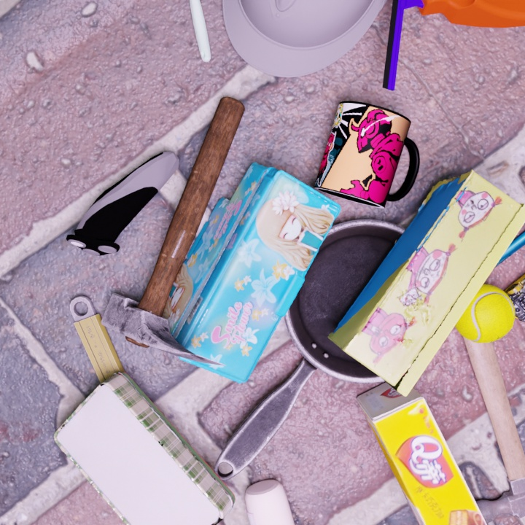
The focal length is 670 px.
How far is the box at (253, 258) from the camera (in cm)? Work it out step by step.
Edges: (295, 176), (192, 364)
Physical size across the line of sight ≈ 24.4 cm
Size in the image = √((295 - 192)² + (364 - 176)²) = 214 px
Depth = focal length · physical size / size in the image = 670 · 24.4 / 214 = 76.4 cm
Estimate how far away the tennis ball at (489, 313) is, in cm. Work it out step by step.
Edges: (502, 289), (467, 339)
Physical size across the line of sight ≈ 6.7 cm
Size in the image = √((502 - 467)² + (339 - 289)²) = 61 px
Depth = focal length · physical size / size in the image = 670 · 6.7 / 61 = 73.6 cm
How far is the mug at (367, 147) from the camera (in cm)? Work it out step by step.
Edges: (386, 108), (357, 202)
Physical size across the line of sight ≈ 11.0 cm
Size in the image = √((386 - 357)² + (202 - 108)²) = 98 px
Depth = focal length · physical size / size in the image = 670 · 11.0 / 98 = 75.2 cm
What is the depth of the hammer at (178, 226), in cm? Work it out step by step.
Edges: (224, 97), (149, 346)
Physical size across the line of sight ≈ 28.1 cm
Size in the image = √((224 - 149)² + (346 - 97)²) = 260 px
Depth = focal length · physical size / size in the image = 670 · 28.1 / 260 = 72.4 cm
